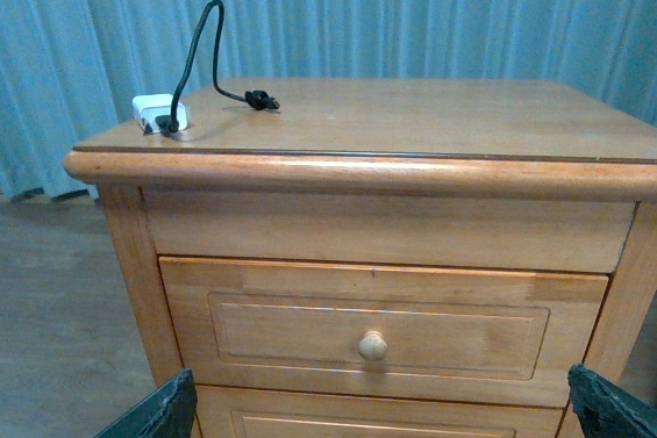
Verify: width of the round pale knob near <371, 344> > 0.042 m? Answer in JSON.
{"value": false}
